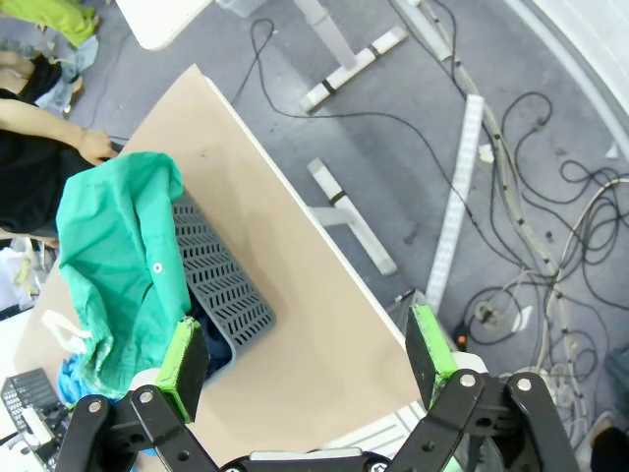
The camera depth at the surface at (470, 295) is 1.229 m.
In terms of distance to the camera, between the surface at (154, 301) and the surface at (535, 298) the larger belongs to the surface at (535, 298).
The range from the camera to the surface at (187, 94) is 0.503 m.
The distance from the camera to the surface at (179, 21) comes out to 0.505 m.
